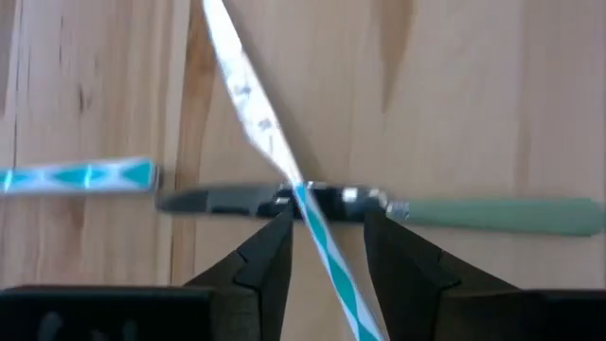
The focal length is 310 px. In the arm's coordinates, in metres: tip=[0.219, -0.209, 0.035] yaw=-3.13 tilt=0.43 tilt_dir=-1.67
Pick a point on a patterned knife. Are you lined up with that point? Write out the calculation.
Patterned knife: at (322, 236)
Spot straight below the gripper: (322, 219)
Offset right in the picture ≈ 0.000 m
Offset up in the picture ≈ -0.008 m
Picture right, in the arm's axes = (cos(yaw), sin(yaw)) = (cos(-3.13), sin(-3.13)) = (-1.000, -0.012)
Picture up, in the arm's axes = (-sin(yaw), cos(yaw)) = (0.012, -1.000)
Move = offset right × picture right + offset up × picture up = 0.000 × (-1.000, -0.012) + (-0.008) × (0.012, -1.000) = (0.000, 0.008) m
Target = tip + move = (0.219, -0.209) + (0.000, 0.008) = (0.219, -0.201) m
Distance to move = √(0.000² + 0.008²) = 0.008 m
Lined up (within 0.02 m)? 0.008 < 0.02, so yes
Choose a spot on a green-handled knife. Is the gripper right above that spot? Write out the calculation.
Green-handled knife: at (492, 213)
Spot straight below the gripper: (322, 219)
Offset right in the picture ≈ 0.089 m
Offset up in the picture ≈ 0.001 m
Picture right, in the arm's axes = (cos(yaw), sin(yaw)) = (cos(-3.13), sin(-3.13)) = (-1.000, -0.012)
Picture up, in the arm's axes = (-sin(yaw), cos(yaw)) = (0.012, -1.000)
Move = offset right × picture right + offset up × picture up = 0.089 × (-1.000, -0.012) + 0.001 × (0.012, -1.000) = (-0.089, -0.002) m
Target = tip + move = (0.219, -0.209) + (-0.089, -0.002) = (0.130, -0.211) m
Distance to move = √((-0.089)² + (-0.002)²) = 0.089 m
Lined up (within 0.02 m)? 0.089 ≥ 0.02, so no
